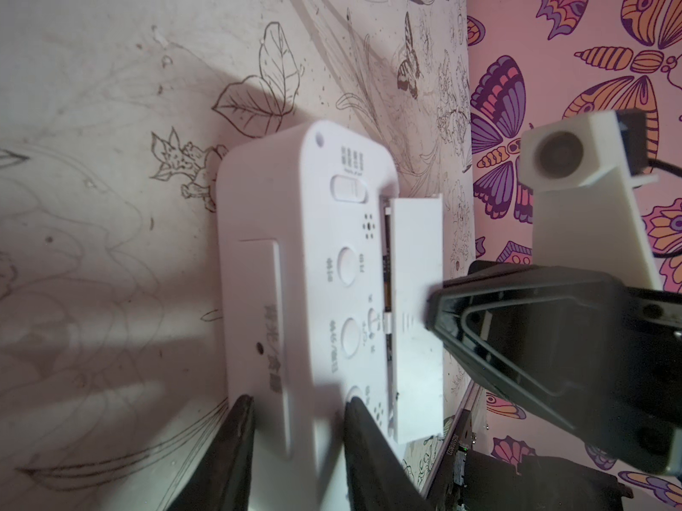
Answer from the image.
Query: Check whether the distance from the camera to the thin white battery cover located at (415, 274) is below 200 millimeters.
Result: yes
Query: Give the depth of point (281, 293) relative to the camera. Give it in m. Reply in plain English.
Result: Point (281, 293) appears at a camera distance of 0.087 meters.
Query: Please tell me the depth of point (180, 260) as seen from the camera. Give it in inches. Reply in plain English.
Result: In this image, the depth of point (180, 260) is roughly 3.7 inches.
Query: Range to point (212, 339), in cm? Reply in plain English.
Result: From the viewpoint of this photo, point (212, 339) is 10.5 centimeters away.
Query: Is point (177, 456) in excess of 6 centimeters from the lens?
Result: yes
